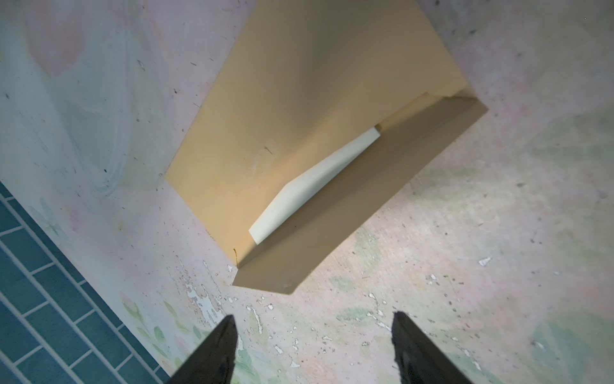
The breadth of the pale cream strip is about 0.015 m.
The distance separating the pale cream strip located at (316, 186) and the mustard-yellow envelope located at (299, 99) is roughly 0.052 m.
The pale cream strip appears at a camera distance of 0.149 m.
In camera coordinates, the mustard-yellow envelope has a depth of 0.132 m.
